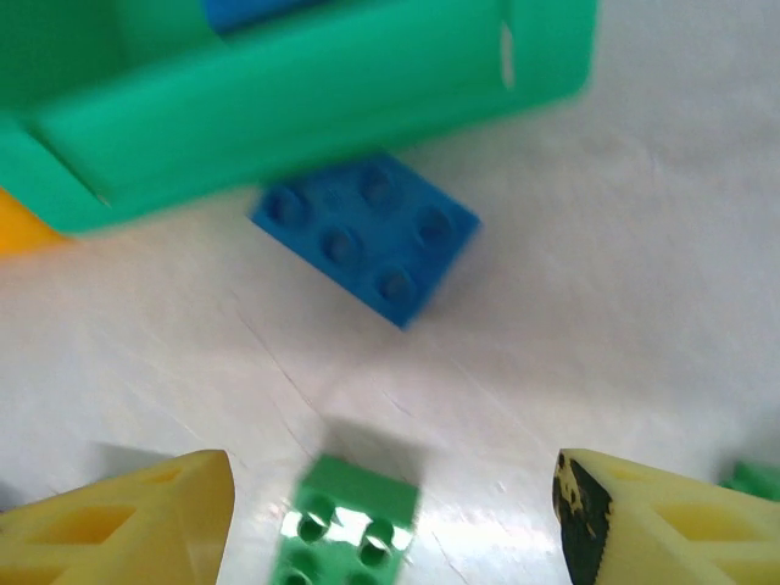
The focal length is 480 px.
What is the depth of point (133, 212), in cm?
10.7
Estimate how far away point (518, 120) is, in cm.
12.3
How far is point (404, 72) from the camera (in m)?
0.090
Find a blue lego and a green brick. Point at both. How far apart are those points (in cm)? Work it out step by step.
Blue lego: at (367, 219), depth ≈ 11.2 cm
Green brick: at (347, 527), depth ≈ 12.0 cm
Gap across the image ≈ 7.6 cm
Depth gap = 12.0 - 11.2 = 0.8 cm
Straight-line distance = sqrt(gap across the image^2 + depth gap^2) = sqrt(7.6^2 + 0.8^2) = 7.6 cm
